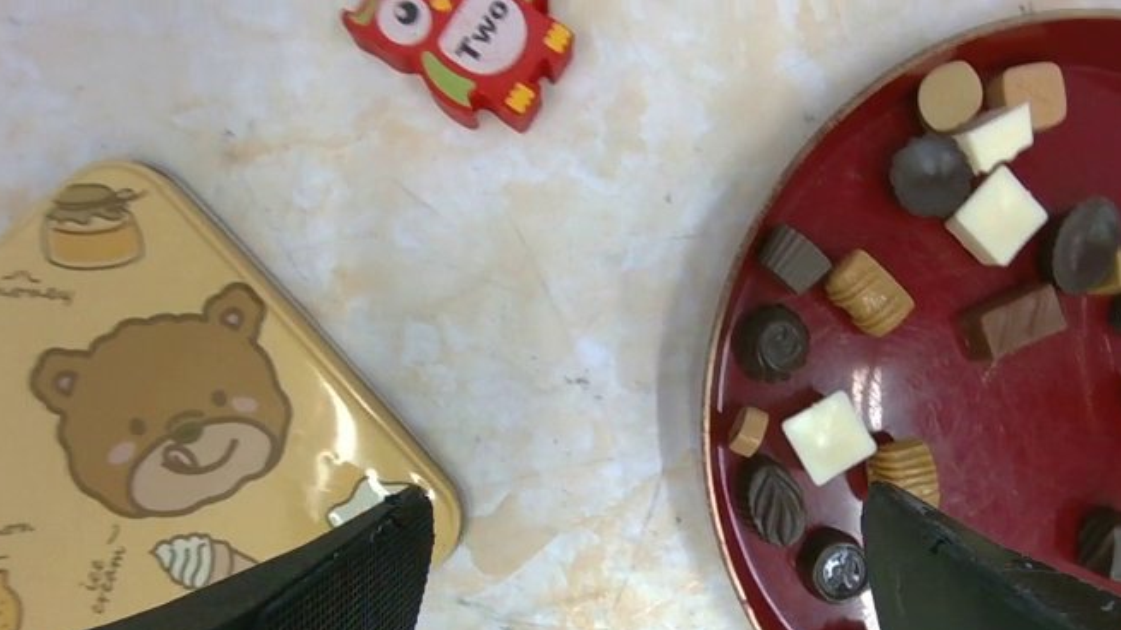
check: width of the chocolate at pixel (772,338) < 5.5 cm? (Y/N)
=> Y
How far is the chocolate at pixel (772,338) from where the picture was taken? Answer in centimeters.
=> 27.1 cm
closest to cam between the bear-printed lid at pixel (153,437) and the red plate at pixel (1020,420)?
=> The bear-printed lid
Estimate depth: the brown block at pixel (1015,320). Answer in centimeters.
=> 28.2 cm
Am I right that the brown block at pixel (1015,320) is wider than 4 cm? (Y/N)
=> N
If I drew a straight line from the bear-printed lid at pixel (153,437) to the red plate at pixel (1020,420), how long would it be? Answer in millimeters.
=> 329 mm
